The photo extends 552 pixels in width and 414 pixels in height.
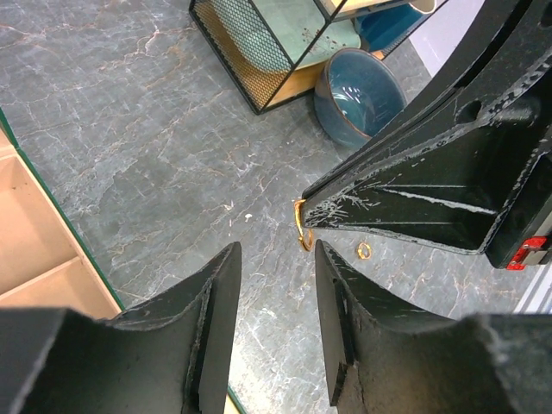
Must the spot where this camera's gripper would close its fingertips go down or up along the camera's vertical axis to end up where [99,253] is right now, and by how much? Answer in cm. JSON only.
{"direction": "down", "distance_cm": 2.2}

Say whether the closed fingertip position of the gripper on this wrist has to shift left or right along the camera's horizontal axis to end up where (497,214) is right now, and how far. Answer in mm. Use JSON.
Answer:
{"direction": "right", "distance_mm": 86}

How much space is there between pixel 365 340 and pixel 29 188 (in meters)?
0.319

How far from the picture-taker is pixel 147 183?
337 millimetres

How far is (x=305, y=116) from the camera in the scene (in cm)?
46.5

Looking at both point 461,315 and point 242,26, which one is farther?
point 461,315

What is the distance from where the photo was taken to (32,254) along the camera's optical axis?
0.890ft

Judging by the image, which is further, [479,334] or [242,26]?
[242,26]

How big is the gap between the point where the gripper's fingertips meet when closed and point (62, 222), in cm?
17.8

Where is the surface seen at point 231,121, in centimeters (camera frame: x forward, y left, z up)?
(40.6, 5.9, 10.4)

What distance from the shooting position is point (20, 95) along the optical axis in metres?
0.305

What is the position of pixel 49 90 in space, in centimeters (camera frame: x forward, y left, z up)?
(31.8, 22.0, 11.2)

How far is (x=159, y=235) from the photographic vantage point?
0.328m

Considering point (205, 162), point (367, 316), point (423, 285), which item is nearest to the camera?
point (367, 316)

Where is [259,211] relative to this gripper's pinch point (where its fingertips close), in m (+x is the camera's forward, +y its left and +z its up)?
(0.239, 0.024, 0.014)

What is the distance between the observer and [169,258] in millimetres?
327

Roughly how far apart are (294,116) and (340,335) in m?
0.403

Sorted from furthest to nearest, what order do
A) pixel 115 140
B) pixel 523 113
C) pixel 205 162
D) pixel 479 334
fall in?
pixel 205 162, pixel 115 140, pixel 523 113, pixel 479 334

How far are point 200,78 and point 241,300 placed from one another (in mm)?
262

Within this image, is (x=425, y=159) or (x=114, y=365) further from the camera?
(x=425, y=159)

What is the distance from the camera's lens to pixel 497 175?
130 millimetres

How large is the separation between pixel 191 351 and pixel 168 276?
27.4cm

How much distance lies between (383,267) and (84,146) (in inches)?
14.88

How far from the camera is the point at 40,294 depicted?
26.7 cm

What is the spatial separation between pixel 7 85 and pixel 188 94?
0.544 feet

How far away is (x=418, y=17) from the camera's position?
0.451m

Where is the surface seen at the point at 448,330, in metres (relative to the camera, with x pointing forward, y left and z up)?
(0.038, -0.019, -0.014)
